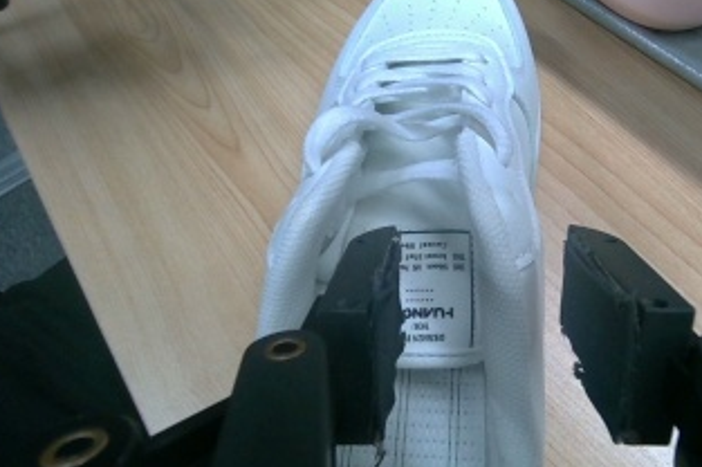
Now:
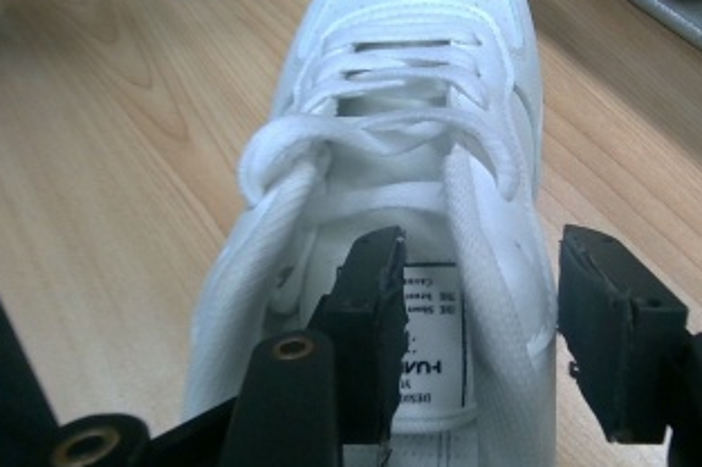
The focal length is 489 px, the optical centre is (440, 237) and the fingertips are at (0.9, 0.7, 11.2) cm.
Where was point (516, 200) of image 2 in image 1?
[511, 167]
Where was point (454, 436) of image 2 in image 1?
[464, 378]
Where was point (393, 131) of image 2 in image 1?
[418, 124]
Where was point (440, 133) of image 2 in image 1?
[454, 125]
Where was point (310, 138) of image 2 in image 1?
[357, 121]
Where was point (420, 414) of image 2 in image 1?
[436, 351]
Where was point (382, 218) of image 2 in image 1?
[407, 196]
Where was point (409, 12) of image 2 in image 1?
[430, 39]
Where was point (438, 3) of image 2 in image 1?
[454, 33]
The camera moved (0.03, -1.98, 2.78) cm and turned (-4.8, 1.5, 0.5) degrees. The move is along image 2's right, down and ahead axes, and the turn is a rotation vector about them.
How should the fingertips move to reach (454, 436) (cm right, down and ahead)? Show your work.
Same point in image 1: (464, 378)
Lens distortion: small
Without the rotation = (464, 378) rotated by (4.8, -1.5, -0.5) degrees = (452, 334)
Parallax in y = 334 - 436 = -102 px
Pixels from centre = 334 - 237 = 97 px
Depth = (focal length * move down - pixels from centre * move ahead) / parallax = (489 * (-1.98) - 97 * 2.78) / (-102) = (-968.22 - 269.66) / (-102) = -1237.88 / (-102) = 12.1 cm
Right of the camera = (x - centre x) * depth / focal length = (454 - 440) * 12.1 / 489 = 0.3 cm
Down from the camera = (y - centre y) * depth / focal length = (436 - 237) * 12.1 / 489 = 4.9 cm
From the fingertips = (right, down, depth) - fingertips = (0.3, 4.9, 12.1) - (0.9, 0.7, 11.2) = (-0.6, 4.2, 0.9) cm
Between the fingers? no
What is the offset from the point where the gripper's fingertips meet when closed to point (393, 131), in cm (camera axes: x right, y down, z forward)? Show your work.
Same point in image 1: (418, 124)
Lens distortion: small
Without the rotation = (418, 124) rotated by (4.8, -1.5, -0.5) degrees = (403, 80)
Parallax in y = 80 - 131 = -51 px
Pixels from centre = 80 - 237 = -157 px
Depth = (focal length * move down - pixels from centre * move ahead) / parallax = (489 * (-1.98) - (-157) * 2.78) / (-51) = (-968.22 - (-436.46)) / (-51) = -531.76 / (-51) = 10.4 cm
Right of the camera = (x - centre x) * depth / focal length = (393 - 440) * 10.4 / 489 = -1.0 cm
Down from the camera = (y - centre y) * depth / focal length = (131 - 237) * 10.4 / 489 = -2.3 cm
From the fingertips = (right, down, depth) - fingertips = (-1.0, -2.3, 10.4) - (0.9, 0.7, 11.2) = (-1.9, -3.0, -0.8) cm
Between the fingers? no
